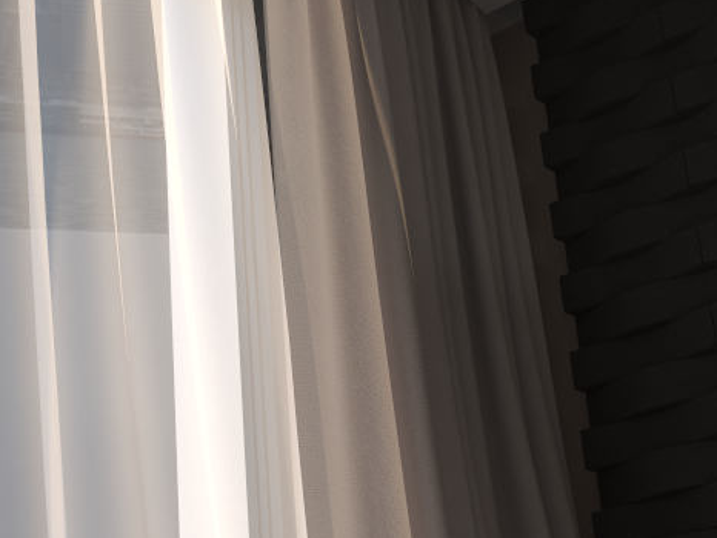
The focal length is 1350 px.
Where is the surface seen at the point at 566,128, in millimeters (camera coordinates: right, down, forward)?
(531, -361, 3439)

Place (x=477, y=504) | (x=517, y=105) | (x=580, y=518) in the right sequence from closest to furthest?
(x=477, y=504) < (x=580, y=518) < (x=517, y=105)

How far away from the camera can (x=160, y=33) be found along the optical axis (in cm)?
244

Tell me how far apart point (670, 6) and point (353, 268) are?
45.8 inches

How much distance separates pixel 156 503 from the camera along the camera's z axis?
7.08ft

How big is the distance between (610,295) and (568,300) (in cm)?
11

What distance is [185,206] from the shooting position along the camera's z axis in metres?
2.47

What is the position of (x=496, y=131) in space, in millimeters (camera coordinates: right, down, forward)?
(354, -354, 3485)

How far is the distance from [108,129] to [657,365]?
1.42m

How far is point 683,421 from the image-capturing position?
119 inches

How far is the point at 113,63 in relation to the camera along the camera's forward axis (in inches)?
94.1

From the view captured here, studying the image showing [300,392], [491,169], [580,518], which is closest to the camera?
[300,392]

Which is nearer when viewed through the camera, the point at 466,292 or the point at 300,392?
the point at 300,392

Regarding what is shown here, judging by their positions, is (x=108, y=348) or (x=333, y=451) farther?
(x=333, y=451)

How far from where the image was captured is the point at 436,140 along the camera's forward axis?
3.22m

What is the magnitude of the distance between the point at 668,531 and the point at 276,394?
1.06 m

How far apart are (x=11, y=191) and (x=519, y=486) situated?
1.35 m

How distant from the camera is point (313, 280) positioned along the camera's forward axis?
2.61 metres

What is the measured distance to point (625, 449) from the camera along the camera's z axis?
3.10m

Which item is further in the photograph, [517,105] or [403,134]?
[517,105]

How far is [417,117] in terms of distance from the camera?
3.15 metres

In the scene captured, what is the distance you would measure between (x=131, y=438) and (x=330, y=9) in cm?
119

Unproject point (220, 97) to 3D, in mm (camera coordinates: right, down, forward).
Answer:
(-242, -310, 2546)
